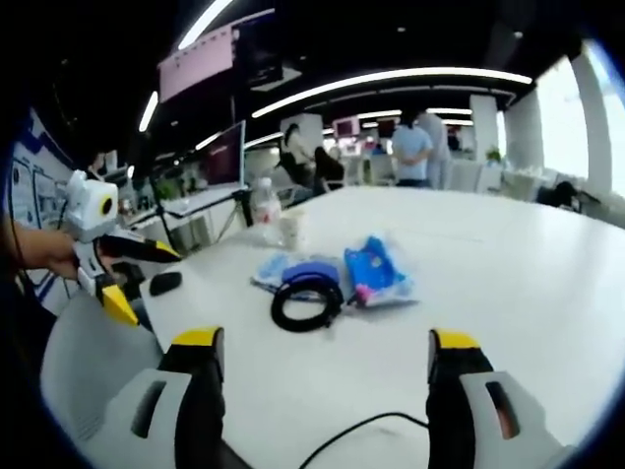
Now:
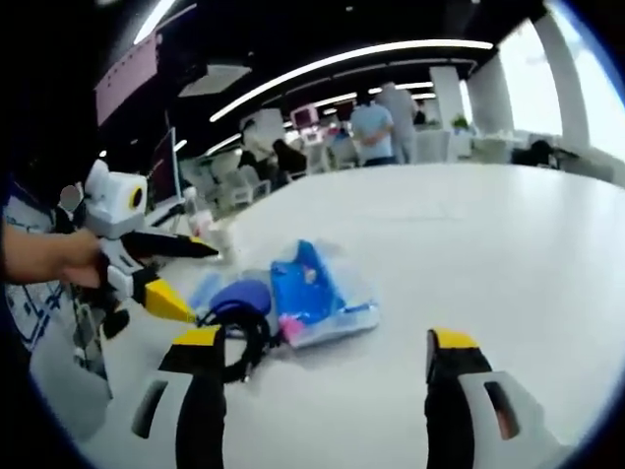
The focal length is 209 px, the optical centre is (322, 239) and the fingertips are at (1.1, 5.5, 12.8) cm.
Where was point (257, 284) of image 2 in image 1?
[325, 265]
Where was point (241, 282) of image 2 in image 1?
[310, 262]
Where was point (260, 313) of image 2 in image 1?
[334, 283]
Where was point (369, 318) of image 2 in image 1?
[415, 294]
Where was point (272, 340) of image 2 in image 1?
[347, 300]
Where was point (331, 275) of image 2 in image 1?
[393, 261]
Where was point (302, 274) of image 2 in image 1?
[369, 259]
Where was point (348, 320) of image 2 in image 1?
[405, 290]
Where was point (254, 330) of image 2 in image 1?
[330, 294]
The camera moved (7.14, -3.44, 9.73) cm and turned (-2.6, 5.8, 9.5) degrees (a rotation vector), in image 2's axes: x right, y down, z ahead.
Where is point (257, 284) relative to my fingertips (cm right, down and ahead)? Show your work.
In image 1: (325, 265)
Lens distortion: too large to triangulate
Estimated depth ≈ 30.0 cm
Right of the camera ≈ -9.9 cm
Down from the camera ≈ 6.8 cm
Offset = (right, down, depth) − fingertips = (-9.9, 6.8, 30.0) − (1.1, 5.5, 12.8) = (-11.0, 1.3, 17.2) cm
Between the fingers? no
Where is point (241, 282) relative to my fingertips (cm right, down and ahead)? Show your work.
In image 1: (310, 262)
Lens distortion: too large to triangulate
Estimated depth ≈ 31.4 cm
Right of the camera ≈ -13.1 cm
Down from the camera ≈ 7.0 cm
Offset = (right, down, depth) − fingertips = (-13.1, 7.0, 31.4) − (1.1, 5.5, 12.8) = (-14.2, 1.5, 18.6) cm
Between the fingers? no
